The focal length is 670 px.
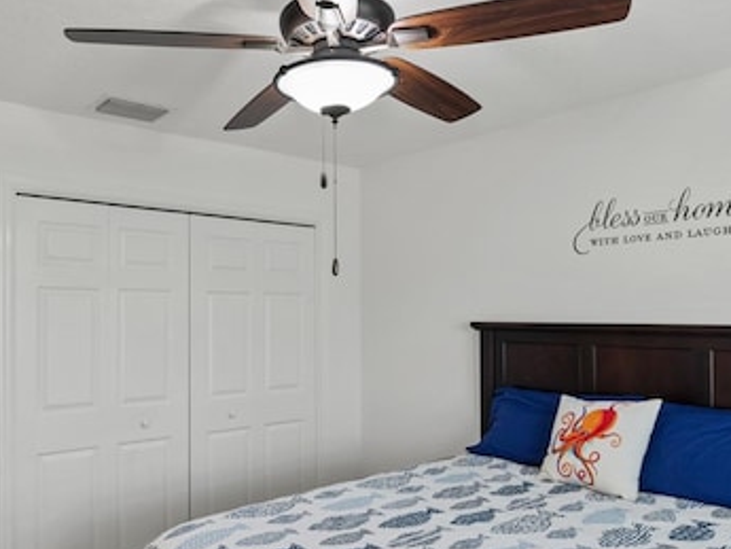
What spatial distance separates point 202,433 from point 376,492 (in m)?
1.37

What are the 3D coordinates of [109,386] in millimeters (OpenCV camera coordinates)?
(-1253, 547, 3121)

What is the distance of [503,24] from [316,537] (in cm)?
146

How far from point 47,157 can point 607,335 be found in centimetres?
262

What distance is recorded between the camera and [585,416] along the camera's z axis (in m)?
2.68

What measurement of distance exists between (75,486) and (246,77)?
2016 mm

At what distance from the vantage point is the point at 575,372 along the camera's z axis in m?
3.11

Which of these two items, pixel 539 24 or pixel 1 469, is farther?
pixel 1 469

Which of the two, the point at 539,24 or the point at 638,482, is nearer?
the point at 539,24

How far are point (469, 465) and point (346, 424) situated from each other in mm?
1343

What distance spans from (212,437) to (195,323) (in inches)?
24.7

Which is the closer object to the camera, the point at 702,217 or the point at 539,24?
the point at 539,24

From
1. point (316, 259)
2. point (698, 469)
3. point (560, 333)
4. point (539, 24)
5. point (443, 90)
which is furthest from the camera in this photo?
point (316, 259)

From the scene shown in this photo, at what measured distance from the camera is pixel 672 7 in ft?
7.35

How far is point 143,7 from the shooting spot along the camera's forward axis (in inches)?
79.9

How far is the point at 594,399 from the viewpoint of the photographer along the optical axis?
2.84 metres

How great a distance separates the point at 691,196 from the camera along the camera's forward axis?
284 cm

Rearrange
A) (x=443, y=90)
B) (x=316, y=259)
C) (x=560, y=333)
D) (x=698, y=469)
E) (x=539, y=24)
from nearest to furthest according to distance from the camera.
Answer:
(x=539, y=24)
(x=443, y=90)
(x=698, y=469)
(x=560, y=333)
(x=316, y=259)

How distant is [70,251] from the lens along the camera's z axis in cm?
303

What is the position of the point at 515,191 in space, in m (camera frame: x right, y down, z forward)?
(0.73, -0.40, 3.44)

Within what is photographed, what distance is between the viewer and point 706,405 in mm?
2734

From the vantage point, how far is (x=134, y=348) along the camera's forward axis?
322 cm

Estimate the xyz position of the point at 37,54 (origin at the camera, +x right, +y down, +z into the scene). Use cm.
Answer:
(-120, -80, 237)
